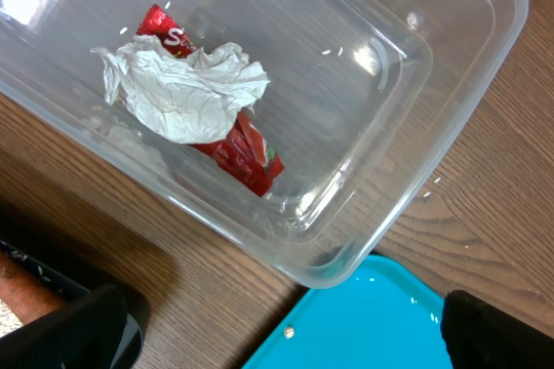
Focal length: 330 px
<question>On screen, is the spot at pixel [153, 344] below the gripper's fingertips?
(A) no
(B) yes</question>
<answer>B</answer>
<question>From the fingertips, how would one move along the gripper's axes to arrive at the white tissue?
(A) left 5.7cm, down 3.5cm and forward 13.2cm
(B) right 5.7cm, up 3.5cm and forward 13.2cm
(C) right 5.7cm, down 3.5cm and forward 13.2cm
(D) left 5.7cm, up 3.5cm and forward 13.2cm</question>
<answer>D</answer>
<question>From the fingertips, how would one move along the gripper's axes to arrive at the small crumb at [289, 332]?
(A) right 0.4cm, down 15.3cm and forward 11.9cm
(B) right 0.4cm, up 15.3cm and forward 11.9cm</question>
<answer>A</answer>
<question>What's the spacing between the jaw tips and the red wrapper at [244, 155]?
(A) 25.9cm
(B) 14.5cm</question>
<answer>B</answer>
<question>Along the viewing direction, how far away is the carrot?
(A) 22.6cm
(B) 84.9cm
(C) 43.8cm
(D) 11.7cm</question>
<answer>A</answer>
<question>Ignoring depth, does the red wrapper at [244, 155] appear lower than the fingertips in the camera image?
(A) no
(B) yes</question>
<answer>A</answer>
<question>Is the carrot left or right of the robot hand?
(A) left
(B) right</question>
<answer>A</answer>
